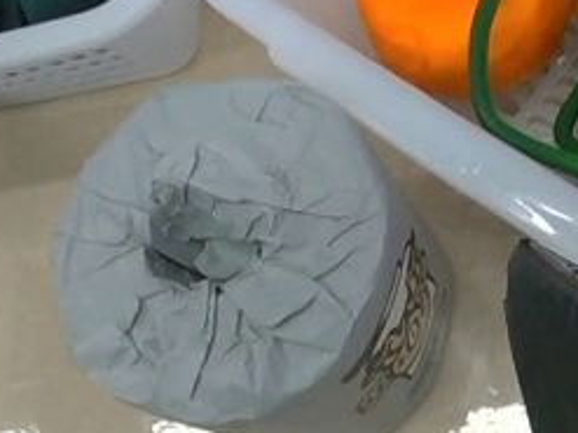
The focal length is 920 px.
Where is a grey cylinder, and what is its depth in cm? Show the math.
Position in the image: (256, 291)
Edges: (211, 430), (303, 86)
Size in pixels = √((303 − 211)² + (430 − 86)²) = 356 px
Actual size ≈ 9.8 cm
Distance = focal length × actual size / size in pixels = 920 × 9.8 / 356 = 25.3 cm
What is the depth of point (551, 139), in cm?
33.6
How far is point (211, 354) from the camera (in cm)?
24.6
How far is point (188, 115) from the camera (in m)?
0.28
